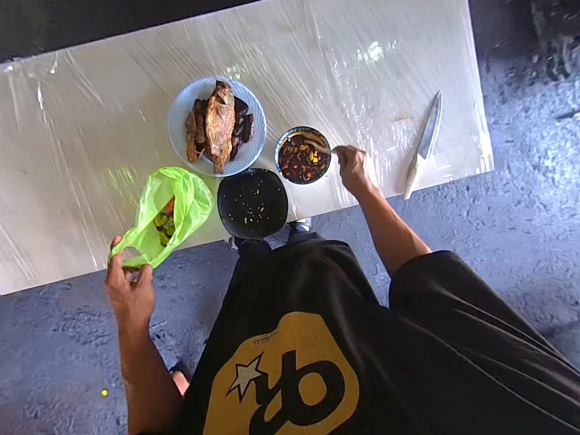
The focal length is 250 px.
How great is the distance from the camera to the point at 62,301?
1453mm

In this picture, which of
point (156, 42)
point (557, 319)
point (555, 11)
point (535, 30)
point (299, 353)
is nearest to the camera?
point (299, 353)

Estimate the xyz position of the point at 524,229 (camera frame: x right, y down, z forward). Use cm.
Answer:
(137.6, 6.9, 144.8)

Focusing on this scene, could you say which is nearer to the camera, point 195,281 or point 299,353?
point 299,353

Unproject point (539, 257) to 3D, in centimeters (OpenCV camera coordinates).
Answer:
(149.3, 23.9, 148.0)

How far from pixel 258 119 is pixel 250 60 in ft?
0.531

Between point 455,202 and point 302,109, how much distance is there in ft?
3.961

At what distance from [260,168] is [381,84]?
16.11 inches

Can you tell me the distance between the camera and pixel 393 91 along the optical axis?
692 millimetres

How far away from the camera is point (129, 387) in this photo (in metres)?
0.379

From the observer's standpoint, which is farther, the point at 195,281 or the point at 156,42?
the point at 195,281

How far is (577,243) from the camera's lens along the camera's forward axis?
58.29 inches

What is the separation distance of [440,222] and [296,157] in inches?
46.45

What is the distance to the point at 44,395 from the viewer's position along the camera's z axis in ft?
4.699

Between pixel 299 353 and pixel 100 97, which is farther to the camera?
pixel 100 97

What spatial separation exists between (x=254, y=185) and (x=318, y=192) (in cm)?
18.1

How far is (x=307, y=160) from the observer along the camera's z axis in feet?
2.196

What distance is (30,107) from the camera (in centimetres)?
64.3

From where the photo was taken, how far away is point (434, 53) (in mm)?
682

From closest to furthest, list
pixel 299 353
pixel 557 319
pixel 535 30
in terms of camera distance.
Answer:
pixel 299 353, pixel 535 30, pixel 557 319

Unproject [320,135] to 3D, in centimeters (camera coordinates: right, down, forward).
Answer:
(8.0, -21.8, 65.7)

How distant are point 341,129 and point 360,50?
0.210 m

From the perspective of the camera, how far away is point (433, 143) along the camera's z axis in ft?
2.335
